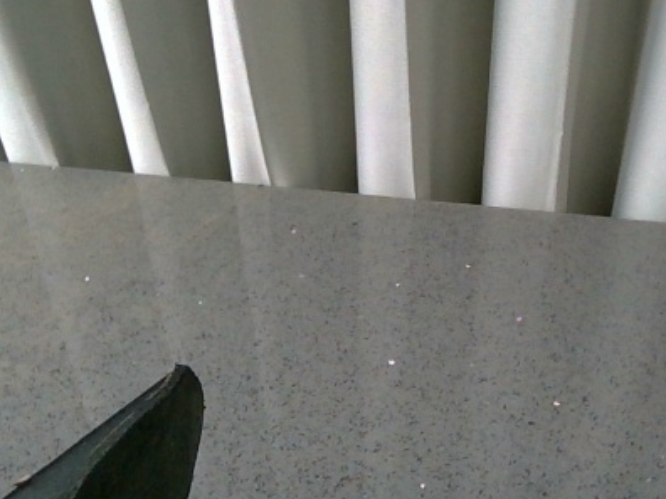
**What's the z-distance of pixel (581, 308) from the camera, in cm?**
51.2

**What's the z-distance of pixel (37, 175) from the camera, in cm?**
79.0

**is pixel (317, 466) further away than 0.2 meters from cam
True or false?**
true

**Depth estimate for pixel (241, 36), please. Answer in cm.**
61.2

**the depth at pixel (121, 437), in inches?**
3.3

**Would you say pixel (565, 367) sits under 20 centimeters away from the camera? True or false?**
false

